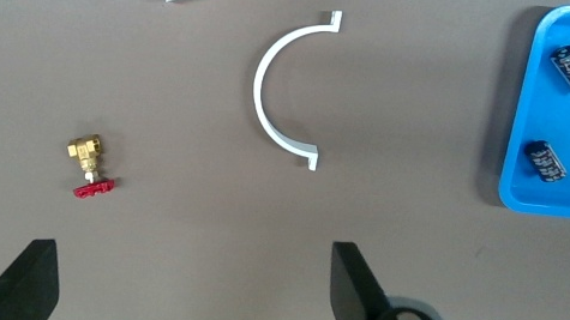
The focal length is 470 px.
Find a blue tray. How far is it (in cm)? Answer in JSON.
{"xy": [553, 115], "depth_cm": 59.3}
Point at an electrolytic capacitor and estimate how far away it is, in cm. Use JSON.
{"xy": [546, 163], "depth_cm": 57.6}
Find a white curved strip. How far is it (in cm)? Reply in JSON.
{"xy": [300, 149], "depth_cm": 58.2}
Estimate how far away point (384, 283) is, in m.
0.644
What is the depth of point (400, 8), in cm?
57.1
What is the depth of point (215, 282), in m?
0.645
